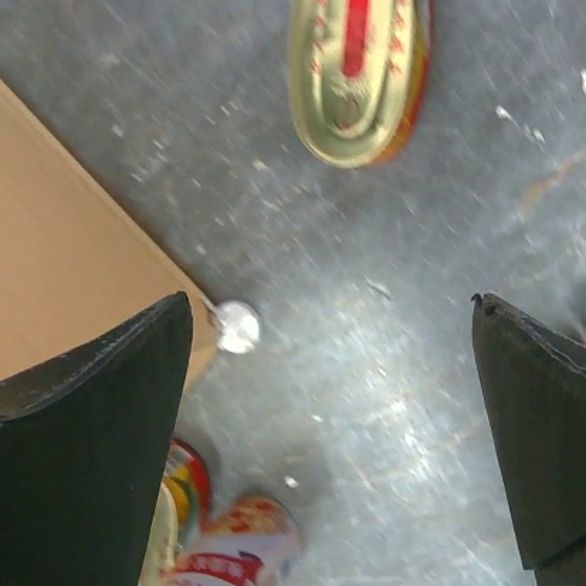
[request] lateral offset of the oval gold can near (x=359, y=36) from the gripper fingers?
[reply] 0.6 inches to the right.
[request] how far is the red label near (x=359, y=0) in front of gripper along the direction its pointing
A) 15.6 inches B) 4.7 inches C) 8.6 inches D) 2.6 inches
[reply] C
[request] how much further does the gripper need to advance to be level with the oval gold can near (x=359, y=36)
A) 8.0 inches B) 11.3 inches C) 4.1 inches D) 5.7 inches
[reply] A
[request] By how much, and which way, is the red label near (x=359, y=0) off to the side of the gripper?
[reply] 0.6 inches to the right.
